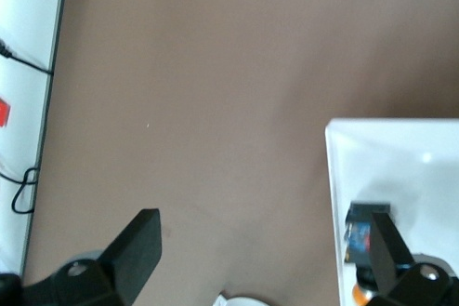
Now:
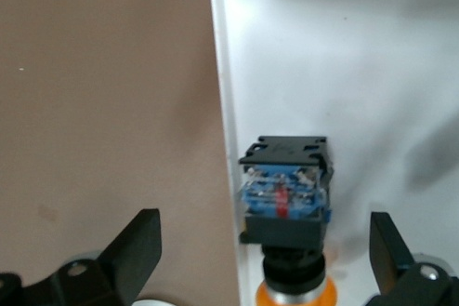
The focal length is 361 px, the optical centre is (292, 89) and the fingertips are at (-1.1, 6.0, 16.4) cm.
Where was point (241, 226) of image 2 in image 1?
[343, 255]
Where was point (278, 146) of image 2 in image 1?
[364, 210]
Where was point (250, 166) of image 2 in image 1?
[350, 222]
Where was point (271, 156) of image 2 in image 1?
[362, 217]
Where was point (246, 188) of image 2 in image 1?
[348, 235]
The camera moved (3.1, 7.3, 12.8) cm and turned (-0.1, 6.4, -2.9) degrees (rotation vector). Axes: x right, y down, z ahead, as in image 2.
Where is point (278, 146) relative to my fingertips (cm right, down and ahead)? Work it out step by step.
Match in image 1: (364, 210)
Lens distortion: small
With the camera's turn undone = (364, 210) rotated by (0.1, -6.4, 2.9) degrees = (317, 210)
Shift in y = 210 - 146 = 64 px
Pixels from centre = 210 - 89 = 121 px
Depth = (focal length × move down - pixels from centre × move ahead) / shift = (361 × 7.3 - 121 × 12.8) / 64 = (2635.3 - 1548.8) / 64 = 1086.5 / 64 = 17.0 cm
Right of the camera = (x - centre x) × depth / focal length = (278 - 292) × 17.0 / 361 = -0.7 cm
Down from the camera = (y - centre y) × depth / focal length = (146 - 89) × 17.0 / 361 = 2.7 cm
Offset = (right, down, depth) - fingertips = (-0.7, 2.7, 17.0) - (-1.1, 6.0, 16.4) = (0.4, -3.3, 0.6) cm
Is that point where the fingertips would close? no
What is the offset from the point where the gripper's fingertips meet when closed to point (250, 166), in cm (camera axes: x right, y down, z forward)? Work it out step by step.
Match in image 1: (350, 222)
Lens distortion: small
With the camera's turn undone = (350, 222) rotated by (0.1, -6.4, 2.9) degrees = (303, 222)
Shift in y = 222 - 166 = 56 px
Pixels from centre = 222 - 89 = 133 px
Depth = (focal length × move down - pixels from centre × move ahead) / shift = (361 × 7.3 - 133 × 12.8) / 56 = (2635.3 - 1702.4) / 56 = 932.9 / 56 = 16.7 cm
Right of the camera = (x - centre x) × depth / focal length = (250 - 292) × 16.7 / 361 = -1.9 cm
Down from the camera = (y - centre y) × depth / focal length = (166 - 89) × 16.7 / 361 = 3.6 cm
Offset = (right, down, depth) - fingertips = (-1.9, 3.6, 16.7) - (-1.1, 6.0, 16.4) = (-0.8, -2.4, 0.3) cm
Is that point where the fingertips would close? no
